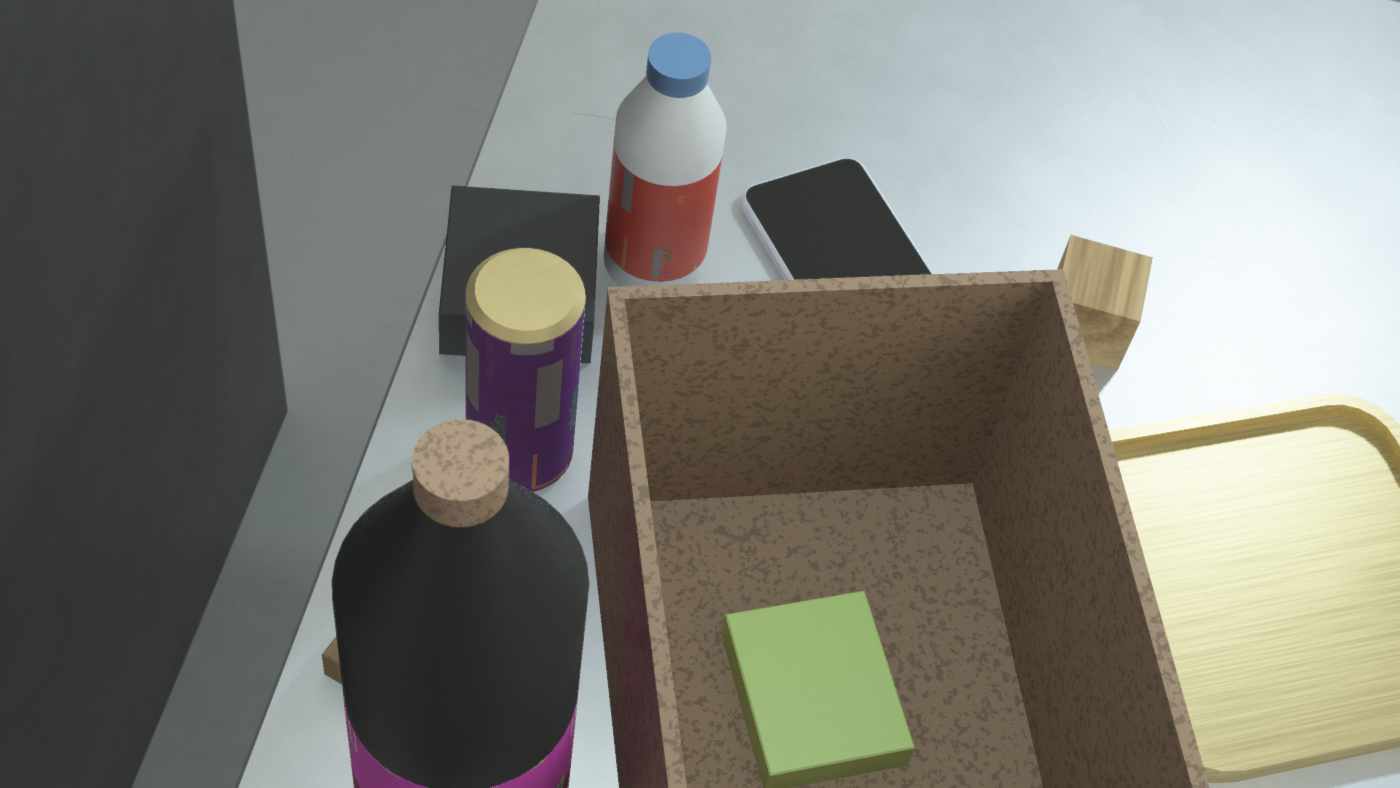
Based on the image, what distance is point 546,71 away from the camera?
1138 mm

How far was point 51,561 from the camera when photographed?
1.381m

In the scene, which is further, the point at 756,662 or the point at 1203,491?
the point at 1203,491

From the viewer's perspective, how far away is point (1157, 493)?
3.317 feet

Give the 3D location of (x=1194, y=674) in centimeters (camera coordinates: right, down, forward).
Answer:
(23.6, 13.4, 95.4)

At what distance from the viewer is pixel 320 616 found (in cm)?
93.1

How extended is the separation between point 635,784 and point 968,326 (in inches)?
9.79

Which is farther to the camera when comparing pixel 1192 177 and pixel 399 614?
pixel 1192 177

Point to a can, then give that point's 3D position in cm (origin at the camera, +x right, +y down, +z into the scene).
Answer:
(526, 359), at (-7.7, -1.5, 88.0)

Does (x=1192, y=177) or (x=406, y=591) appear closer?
(x=406, y=591)

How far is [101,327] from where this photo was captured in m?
1.370

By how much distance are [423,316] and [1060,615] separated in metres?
0.366

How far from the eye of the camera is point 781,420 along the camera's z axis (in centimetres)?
93.3

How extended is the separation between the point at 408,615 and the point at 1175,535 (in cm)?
48.2

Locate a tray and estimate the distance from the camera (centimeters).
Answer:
(1275, 575), 99.0 centimeters

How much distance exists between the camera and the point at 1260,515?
1.010 metres

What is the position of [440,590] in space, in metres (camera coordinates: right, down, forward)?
(-0.083, 0.063, 0.641)

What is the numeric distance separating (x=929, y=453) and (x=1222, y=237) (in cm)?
25.7

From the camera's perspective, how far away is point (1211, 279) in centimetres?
109.8
